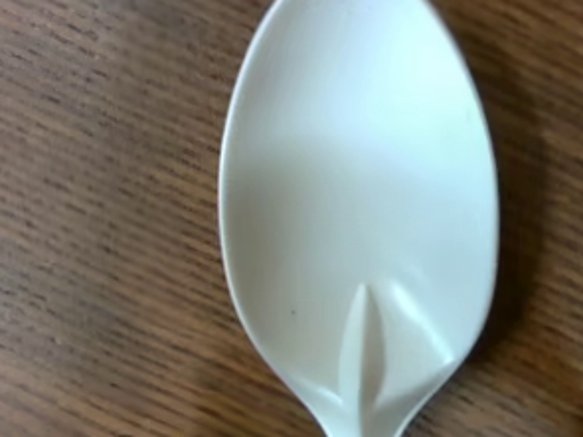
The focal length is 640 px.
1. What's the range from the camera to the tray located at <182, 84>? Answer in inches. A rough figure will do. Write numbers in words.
No tray in view
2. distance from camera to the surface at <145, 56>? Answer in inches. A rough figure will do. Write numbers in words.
Four inches
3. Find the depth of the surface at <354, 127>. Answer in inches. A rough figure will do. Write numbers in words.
Three inches
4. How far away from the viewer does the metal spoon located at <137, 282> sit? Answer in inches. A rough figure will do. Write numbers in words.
Not in view
